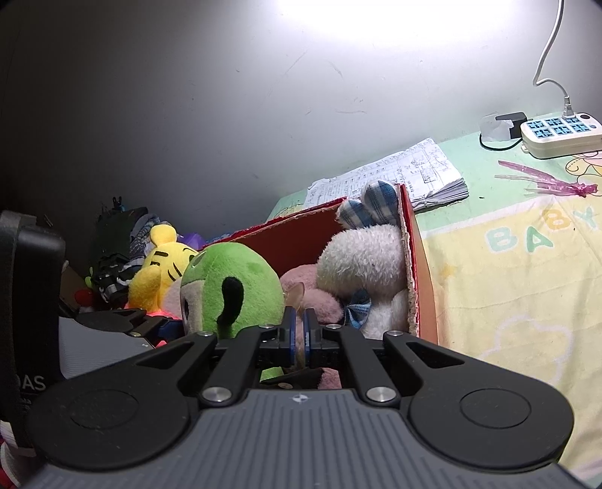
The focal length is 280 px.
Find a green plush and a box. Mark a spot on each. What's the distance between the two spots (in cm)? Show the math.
Green plush: pixel (230, 289), depth ~ 11.4 cm
Box: pixel (289, 242), depth ~ 28.2 cm
Difference across the image ~ 2.7 cm
Depth difference = 28.2 - 11.4 = 16.8 cm
Straight-line distance = sqrt(difference across the image**2 + depth difference**2) = sqrt(2.7**2 + 16.8**2) = 17.0 cm
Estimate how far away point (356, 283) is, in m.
0.18
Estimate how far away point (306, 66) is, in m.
0.48
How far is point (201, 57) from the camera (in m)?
0.51
